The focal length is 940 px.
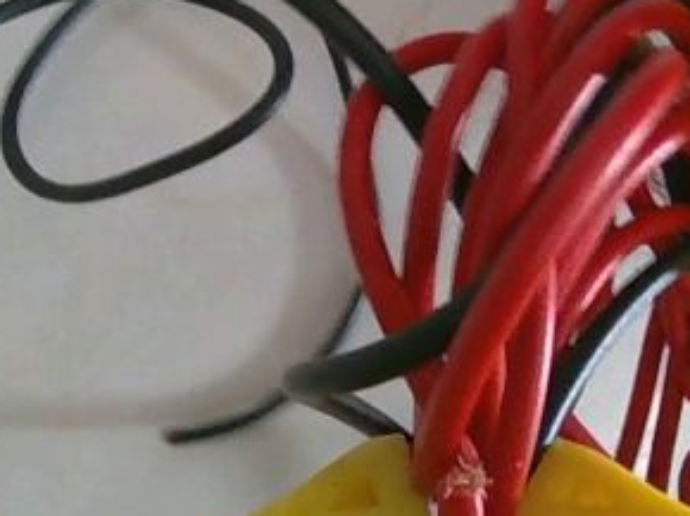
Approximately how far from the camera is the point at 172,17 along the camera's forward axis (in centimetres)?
20.2

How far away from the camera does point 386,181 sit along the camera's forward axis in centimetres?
20.7

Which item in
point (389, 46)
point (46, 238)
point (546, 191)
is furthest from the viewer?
point (389, 46)

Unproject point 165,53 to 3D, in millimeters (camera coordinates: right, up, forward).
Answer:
(-38, 44, 201)

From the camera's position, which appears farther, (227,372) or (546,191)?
(227,372)

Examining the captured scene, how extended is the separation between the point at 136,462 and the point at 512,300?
0.424 feet

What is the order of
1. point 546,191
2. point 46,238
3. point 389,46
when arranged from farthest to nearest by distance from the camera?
point 389,46, point 46,238, point 546,191

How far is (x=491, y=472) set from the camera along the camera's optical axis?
79 mm

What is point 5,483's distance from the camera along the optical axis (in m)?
0.182

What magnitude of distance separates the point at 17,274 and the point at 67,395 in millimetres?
25

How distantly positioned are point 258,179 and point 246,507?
6.6 centimetres

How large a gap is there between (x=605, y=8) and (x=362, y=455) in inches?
1.90

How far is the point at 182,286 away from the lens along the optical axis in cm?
19.5

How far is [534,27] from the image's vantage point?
89 millimetres

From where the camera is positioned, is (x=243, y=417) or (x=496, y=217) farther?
(x=243, y=417)

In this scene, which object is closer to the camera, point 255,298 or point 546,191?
point 546,191

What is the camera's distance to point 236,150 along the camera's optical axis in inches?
7.92

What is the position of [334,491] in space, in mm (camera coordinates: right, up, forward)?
(-1, -20, 86)

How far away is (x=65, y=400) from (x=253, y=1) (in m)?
0.091

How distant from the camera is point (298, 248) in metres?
0.201

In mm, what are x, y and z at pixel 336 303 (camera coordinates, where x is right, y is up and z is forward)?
(-1, -9, 201)

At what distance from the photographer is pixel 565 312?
8.7 cm

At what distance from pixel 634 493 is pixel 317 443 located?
0.395 feet
